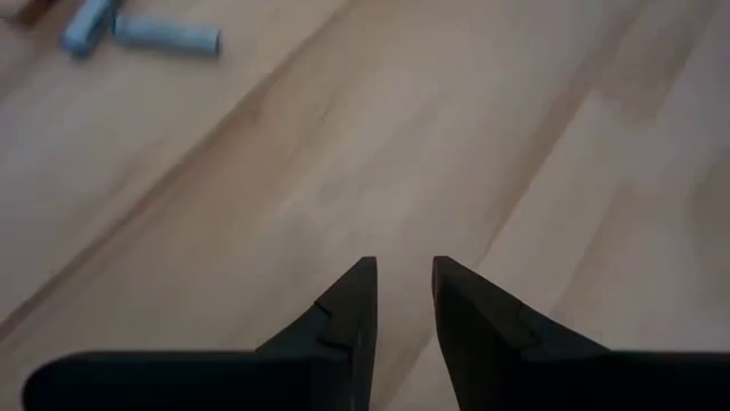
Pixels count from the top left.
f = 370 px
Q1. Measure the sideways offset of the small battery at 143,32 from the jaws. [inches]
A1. 4.4 in to the left

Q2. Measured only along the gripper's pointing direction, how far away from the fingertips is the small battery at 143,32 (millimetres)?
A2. 83 mm

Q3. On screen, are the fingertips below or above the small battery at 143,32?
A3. below

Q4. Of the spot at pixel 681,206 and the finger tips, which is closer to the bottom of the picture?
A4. the finger tips

